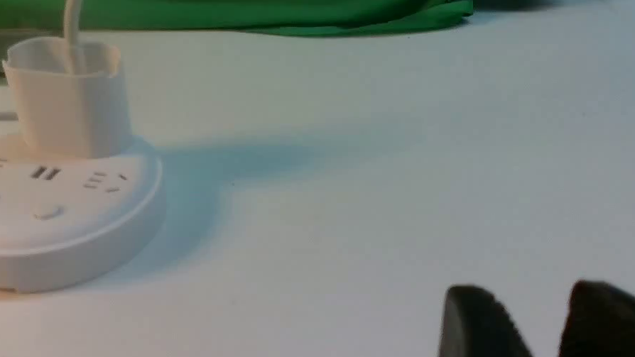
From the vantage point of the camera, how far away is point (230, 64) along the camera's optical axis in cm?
56.2

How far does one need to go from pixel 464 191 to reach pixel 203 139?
18.4 centimetres

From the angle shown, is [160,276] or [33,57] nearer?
[160,276]

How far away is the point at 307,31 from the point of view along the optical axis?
0.620 m

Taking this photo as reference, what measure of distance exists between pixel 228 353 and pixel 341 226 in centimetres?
11.2

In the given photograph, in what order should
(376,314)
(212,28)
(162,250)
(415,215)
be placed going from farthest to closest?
(212,28) > (415,215) > (162,250) > (376,314)

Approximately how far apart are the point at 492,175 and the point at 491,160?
0.060ft

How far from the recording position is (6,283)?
323 millimetres

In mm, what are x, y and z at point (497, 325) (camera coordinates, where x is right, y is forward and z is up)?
(28, 104, -23)

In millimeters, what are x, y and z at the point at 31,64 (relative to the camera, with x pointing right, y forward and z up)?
(-172, 377, 69)

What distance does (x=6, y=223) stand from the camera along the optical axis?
0.326 m

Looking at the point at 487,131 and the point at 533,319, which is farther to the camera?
the point at 487,131

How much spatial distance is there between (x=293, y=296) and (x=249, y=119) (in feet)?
0.611

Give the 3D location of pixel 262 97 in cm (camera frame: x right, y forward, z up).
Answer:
(-4.4, 51.5, 6.5)

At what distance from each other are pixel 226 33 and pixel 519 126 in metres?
0.290

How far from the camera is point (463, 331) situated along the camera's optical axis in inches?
4.09

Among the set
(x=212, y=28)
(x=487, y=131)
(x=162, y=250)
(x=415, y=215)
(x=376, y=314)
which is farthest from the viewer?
(x=212, y=28)

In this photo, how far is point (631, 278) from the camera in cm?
35.8

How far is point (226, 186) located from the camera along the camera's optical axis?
1.356ft

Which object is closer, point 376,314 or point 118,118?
point 376,314

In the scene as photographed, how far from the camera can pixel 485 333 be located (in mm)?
102

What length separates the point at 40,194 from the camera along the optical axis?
34.7 centimetres

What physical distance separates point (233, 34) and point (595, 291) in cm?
54.3
